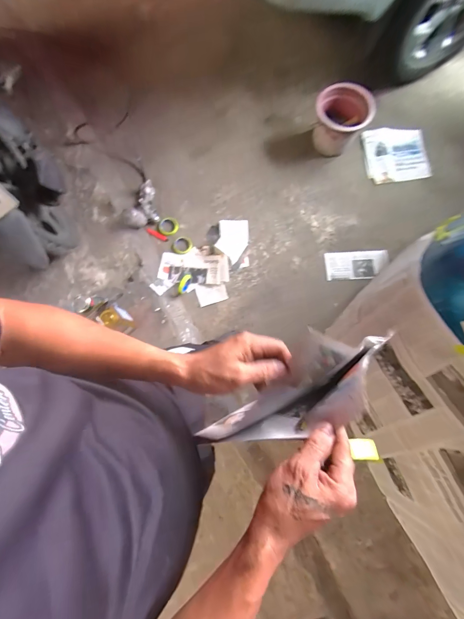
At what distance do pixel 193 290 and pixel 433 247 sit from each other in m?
0.969

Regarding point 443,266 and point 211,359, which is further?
point 443,266

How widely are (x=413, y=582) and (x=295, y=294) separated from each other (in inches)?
49.99

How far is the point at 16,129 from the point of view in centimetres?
118.3

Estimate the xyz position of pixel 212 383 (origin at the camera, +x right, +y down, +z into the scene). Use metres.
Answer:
(-0.023, 0.087, 0.333)

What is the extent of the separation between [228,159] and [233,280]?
27.09 inches

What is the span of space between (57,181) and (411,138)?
177.0 cm

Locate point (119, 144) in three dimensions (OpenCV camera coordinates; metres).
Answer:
(-0.589, -0.865, 1.494)

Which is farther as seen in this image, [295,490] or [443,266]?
[443,266]

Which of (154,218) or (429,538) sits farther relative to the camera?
(154,218)

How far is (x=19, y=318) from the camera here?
1.073 ft

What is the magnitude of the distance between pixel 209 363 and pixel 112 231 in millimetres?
1344

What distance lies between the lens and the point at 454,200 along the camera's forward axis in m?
1.408

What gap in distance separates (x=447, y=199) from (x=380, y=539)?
1.588m

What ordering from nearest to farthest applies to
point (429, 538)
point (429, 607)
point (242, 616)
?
point (242, 616), point (429, 538), point (429, 607)

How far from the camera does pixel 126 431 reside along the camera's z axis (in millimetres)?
284

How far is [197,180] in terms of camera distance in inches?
60.13

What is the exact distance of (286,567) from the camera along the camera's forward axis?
3.453 ft

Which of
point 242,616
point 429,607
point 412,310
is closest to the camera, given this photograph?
point 242,616

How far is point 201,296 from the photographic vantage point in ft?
4.564

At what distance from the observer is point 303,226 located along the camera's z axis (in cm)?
146.7

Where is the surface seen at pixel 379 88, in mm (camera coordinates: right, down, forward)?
(908, -1359, 1756)

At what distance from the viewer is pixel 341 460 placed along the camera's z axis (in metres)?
0.284
